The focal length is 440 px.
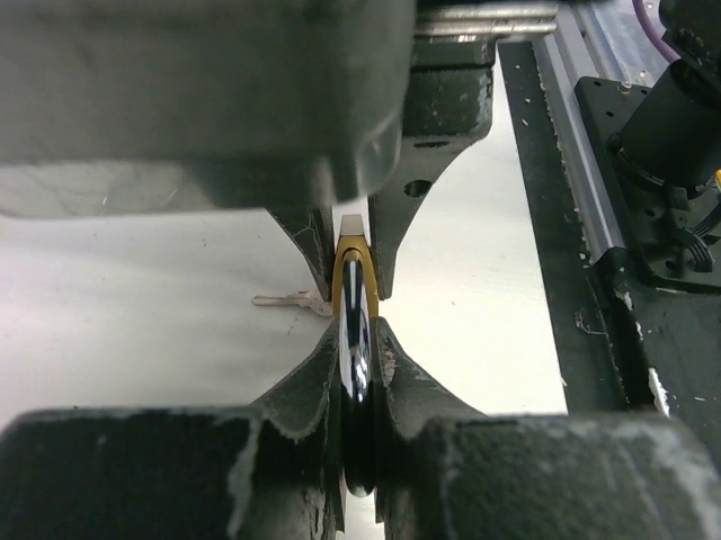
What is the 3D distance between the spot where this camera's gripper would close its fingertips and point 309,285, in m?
0.075

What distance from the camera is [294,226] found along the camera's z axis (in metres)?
0.135

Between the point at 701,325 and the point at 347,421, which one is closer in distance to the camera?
the point at 347,421

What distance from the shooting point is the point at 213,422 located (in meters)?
0.034

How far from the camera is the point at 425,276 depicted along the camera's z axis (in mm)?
231

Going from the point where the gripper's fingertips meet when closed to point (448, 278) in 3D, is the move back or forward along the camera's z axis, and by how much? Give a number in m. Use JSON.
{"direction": "forward", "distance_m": 0.084}

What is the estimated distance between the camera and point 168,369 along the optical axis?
18.5cm

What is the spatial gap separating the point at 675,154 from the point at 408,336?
19.9 centimetres

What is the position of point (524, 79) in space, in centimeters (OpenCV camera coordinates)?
(13.8, -16.7, 38.4)

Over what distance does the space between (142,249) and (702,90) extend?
1.018 feet

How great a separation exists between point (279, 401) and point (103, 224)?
0.624ft

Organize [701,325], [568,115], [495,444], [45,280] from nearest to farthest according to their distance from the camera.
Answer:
[495,444] < [45,280] < [701,325] < [568,115]

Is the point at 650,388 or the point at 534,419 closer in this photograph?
the point at 534,419

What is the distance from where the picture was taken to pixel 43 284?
199mm

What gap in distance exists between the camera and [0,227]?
0.213 meters

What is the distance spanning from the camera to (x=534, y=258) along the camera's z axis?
0.250 m

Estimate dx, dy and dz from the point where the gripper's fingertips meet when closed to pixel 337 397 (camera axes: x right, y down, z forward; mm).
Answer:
(-4, 7, -58)

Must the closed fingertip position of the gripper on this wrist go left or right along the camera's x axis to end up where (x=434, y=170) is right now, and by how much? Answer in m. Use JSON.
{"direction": "right", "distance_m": 0.019}

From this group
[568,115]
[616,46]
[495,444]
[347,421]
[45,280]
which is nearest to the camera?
[495,444]

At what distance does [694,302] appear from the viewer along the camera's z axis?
0.243 m

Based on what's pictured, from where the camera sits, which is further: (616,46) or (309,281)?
(616,46)

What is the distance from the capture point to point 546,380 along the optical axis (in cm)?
20.7

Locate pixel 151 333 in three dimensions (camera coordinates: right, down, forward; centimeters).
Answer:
(-9.6, 2.9, 19.3)

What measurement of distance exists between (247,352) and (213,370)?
0.016 meters

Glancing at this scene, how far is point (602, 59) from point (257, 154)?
0.458m

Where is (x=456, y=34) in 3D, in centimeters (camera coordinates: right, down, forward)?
(1.5, -4.1, 7.6)

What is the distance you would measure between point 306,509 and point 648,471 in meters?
0.045
